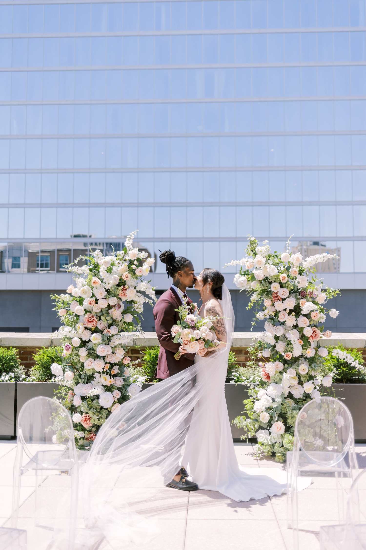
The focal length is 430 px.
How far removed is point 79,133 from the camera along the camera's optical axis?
25812mm

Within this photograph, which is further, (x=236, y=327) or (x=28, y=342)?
(x=236, y=327)

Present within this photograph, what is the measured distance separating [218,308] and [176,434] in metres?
1.36

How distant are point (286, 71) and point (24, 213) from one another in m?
18.0

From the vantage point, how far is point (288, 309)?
5289mm

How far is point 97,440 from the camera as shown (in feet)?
13.6

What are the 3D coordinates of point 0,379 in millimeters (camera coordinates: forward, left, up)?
(6230, 2656, -1517)

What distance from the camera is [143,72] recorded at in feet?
85.3

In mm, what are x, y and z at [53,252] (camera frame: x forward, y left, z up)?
(25766, 7805, 1332)

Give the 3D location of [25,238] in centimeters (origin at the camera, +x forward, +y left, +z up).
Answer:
(2588, 955, 218)

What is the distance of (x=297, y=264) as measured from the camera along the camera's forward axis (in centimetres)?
526

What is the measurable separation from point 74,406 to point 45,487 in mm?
1461

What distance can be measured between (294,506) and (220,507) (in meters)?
0.90

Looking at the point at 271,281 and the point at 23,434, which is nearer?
the point at 23,434

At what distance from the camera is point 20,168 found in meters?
26.0

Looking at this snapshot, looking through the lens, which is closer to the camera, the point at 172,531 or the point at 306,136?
the point at 172,531

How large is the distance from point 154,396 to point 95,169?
23216mm

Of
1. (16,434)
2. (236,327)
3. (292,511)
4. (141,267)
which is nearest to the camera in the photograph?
(292,511)

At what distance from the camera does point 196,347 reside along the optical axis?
13.7ft

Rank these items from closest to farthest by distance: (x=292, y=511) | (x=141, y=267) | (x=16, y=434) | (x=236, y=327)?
(x=292, y=511) → (x=141, y=267) → (x=16, y=434) → (x=236, y=327)

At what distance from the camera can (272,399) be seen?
5461 mm

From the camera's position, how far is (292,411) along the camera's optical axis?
5.19m

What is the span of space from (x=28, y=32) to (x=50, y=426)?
2948 centimetres
